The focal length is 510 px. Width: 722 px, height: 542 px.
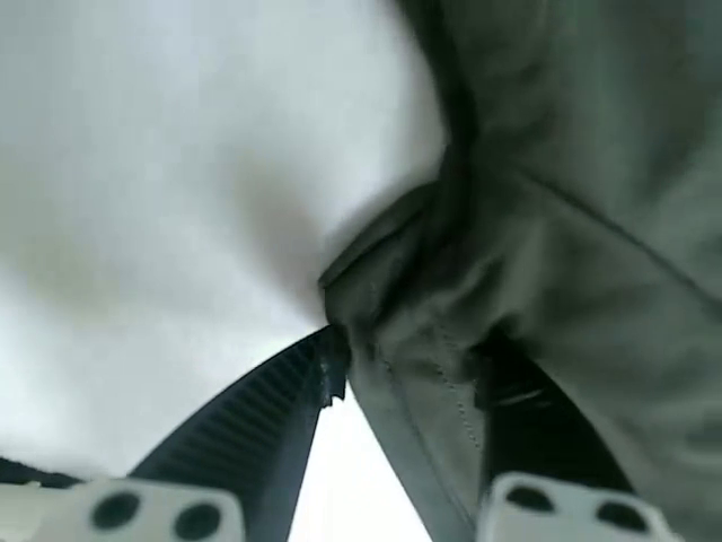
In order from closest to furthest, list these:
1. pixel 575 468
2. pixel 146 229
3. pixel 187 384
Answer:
1. pixel 575 468
2. pixel 146 229
3. pixel 187 384

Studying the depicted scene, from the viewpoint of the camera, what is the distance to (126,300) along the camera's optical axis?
0.388 feet

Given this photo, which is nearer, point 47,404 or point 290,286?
point 290,286

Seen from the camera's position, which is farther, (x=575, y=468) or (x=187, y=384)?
(x=187, y=384)

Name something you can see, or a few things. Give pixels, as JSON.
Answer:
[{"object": "dark shirt", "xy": [587, 226]}]

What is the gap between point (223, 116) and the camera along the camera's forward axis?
0.306 ft

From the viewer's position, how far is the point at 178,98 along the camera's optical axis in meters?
0.09

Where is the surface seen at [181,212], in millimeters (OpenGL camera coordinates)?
(-39, 12, -105)

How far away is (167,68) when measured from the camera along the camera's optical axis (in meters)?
0.09

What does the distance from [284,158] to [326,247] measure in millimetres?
21

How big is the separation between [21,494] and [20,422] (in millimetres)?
29

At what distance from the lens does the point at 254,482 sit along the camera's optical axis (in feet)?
0.27

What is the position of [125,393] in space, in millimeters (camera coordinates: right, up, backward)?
(-65, -32, -134)

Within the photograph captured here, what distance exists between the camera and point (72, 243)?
11.1 centimetres

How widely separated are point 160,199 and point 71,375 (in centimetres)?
6.2

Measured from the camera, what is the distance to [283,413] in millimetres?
98

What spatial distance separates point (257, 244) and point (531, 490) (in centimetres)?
6.8

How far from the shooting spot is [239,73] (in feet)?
0.29
